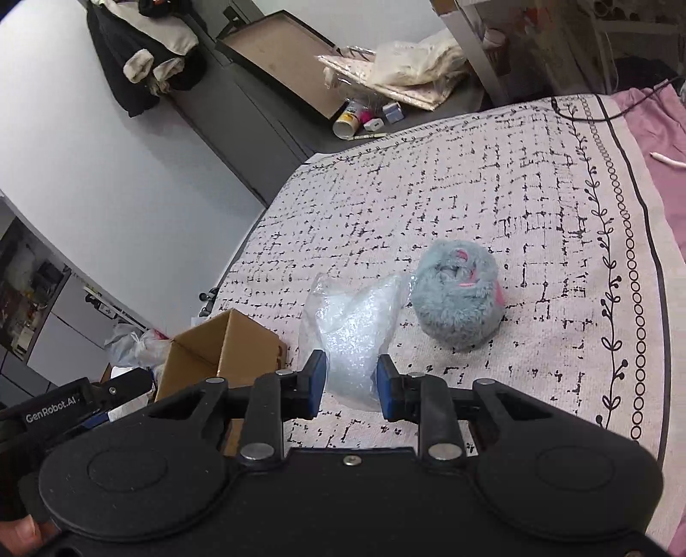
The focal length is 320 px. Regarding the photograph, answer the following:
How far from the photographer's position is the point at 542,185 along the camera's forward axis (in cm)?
30.3

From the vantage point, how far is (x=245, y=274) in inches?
21.94

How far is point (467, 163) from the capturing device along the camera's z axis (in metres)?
0.407

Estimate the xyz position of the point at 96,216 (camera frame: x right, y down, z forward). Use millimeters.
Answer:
(-1098, -284, 1027)

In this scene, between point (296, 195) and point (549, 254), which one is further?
point (296, 195)

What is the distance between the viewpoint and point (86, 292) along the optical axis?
1.232 metres

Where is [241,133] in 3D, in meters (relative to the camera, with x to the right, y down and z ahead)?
(-0.527, -0.711, 1.348)

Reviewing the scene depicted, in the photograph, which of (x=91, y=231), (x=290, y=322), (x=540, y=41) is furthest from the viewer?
(x=91, y=231)

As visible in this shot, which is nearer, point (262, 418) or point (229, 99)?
point (262, 418)

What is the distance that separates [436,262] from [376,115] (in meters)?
0.654

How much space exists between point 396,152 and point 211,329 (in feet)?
1.362

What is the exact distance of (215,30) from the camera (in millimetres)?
868

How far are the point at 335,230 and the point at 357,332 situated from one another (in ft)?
1.208

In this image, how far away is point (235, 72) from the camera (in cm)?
68.6

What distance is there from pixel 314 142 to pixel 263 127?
66.0cm

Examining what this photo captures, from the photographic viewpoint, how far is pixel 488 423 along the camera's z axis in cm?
6.9

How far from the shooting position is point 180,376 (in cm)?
38.7

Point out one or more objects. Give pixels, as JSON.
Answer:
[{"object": "clear plastic bag", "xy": [356, 330]}]
